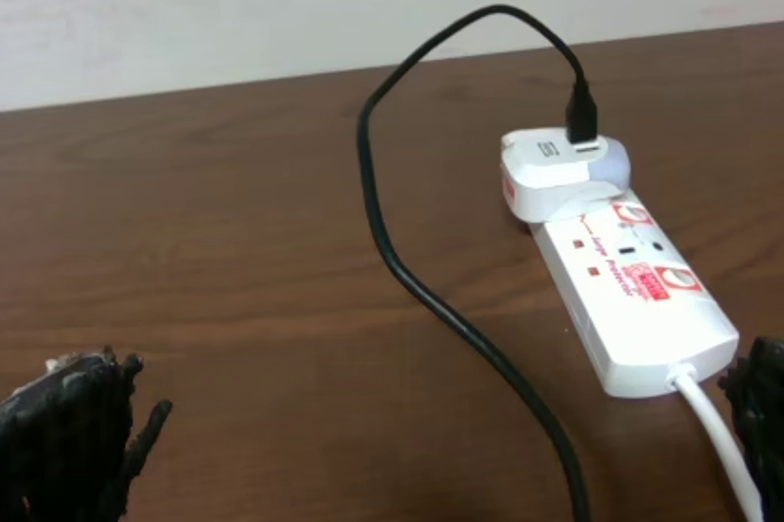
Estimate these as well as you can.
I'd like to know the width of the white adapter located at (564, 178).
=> 7 cm.
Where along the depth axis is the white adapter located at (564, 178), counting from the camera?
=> 33 cm.
